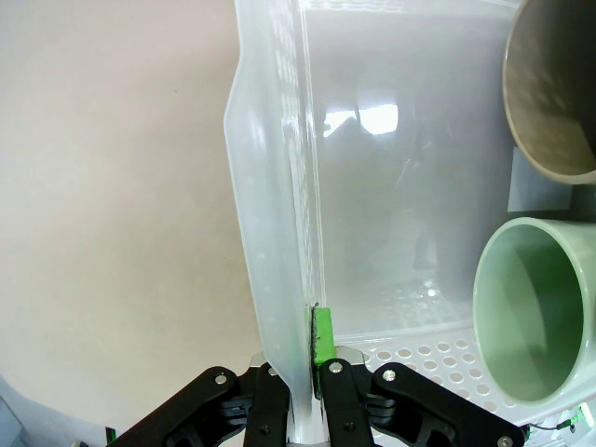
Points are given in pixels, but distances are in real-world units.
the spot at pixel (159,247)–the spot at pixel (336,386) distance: 14.4 centimetres
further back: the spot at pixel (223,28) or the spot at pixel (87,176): The spot at pixel (87,176)
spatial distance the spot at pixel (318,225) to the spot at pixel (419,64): 11.0 centimetres
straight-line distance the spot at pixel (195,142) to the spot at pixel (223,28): 6.1 centimetres
